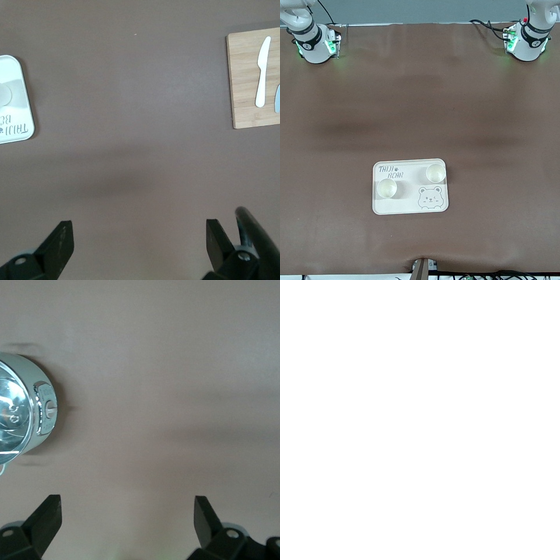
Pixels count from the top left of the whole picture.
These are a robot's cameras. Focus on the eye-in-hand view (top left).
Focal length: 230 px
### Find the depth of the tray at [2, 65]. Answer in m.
0.606

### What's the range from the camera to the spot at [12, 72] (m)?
0.607

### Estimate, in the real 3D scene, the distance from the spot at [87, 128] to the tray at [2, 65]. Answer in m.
0.271

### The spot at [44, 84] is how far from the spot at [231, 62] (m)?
0.485

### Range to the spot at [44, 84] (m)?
0.607

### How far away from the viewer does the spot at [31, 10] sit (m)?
0.586

